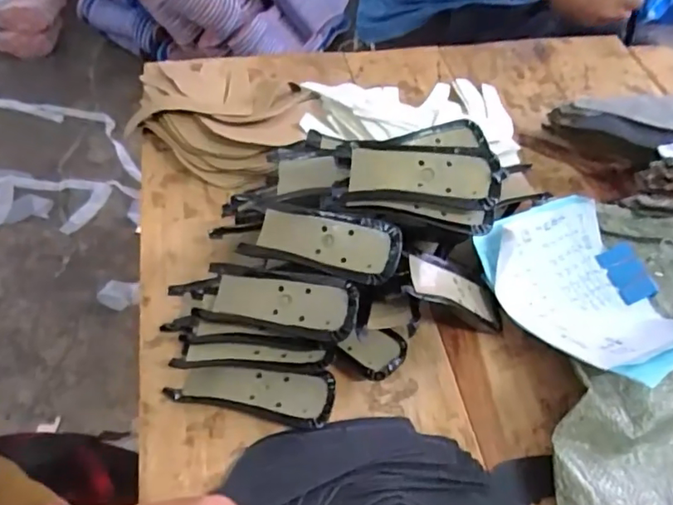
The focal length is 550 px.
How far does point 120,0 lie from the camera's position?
1.657m

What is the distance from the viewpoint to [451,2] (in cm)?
90.9

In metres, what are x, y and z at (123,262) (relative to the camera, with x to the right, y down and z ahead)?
(-0.513, 0.025, 1.322)

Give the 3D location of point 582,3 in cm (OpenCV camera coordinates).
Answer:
(34.7, -35.0, 77.4)

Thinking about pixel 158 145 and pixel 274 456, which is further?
pixel 158 145

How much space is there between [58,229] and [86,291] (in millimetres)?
200

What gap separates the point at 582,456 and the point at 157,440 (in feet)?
0.952

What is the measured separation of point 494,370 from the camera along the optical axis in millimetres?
435

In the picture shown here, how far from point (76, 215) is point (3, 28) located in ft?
2.214

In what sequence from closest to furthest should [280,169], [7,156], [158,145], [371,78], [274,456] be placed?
[274,456], [280,169], [158,145], [371,78], [7,156]

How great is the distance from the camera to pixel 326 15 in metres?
1.674

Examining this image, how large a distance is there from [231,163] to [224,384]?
208mm

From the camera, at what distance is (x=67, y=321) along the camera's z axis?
1.195m

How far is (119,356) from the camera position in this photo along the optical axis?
1.140 m

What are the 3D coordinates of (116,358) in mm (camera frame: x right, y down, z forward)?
(-455, 219, 1137)

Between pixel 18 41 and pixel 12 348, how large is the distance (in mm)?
967

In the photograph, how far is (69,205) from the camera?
139.8 centimetres

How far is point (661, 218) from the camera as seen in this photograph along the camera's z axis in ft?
1.632

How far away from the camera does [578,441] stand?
0.377 meters

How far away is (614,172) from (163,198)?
0.462m

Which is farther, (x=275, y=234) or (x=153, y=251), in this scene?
(x=153, y=251)

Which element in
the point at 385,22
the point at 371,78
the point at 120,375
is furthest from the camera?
the point at 120,375

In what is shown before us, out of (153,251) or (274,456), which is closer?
(274,456)
